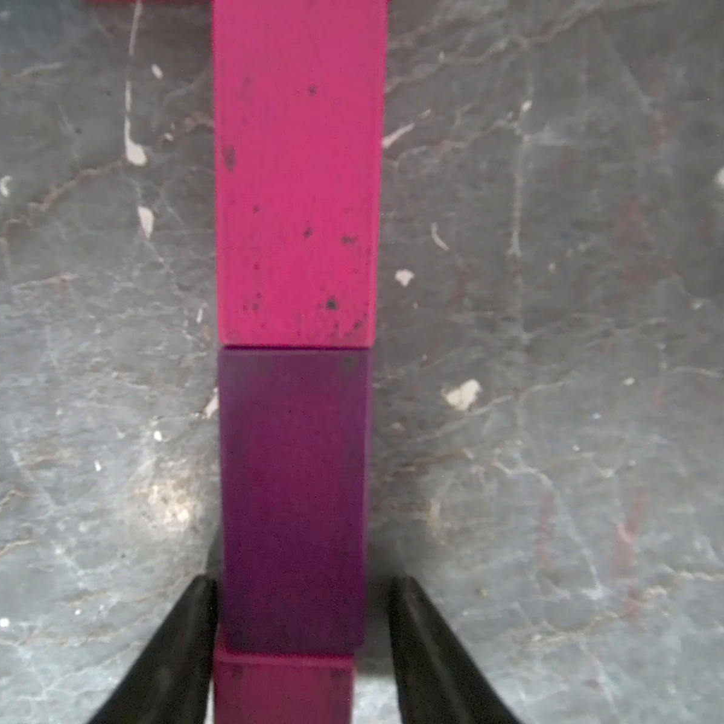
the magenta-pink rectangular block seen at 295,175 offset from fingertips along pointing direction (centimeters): 1.2
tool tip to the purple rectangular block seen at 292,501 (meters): 0.031
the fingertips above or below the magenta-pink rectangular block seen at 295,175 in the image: below
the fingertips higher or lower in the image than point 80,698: higher
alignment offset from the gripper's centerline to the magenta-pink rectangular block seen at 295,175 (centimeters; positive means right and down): [-0.3, -8.4]
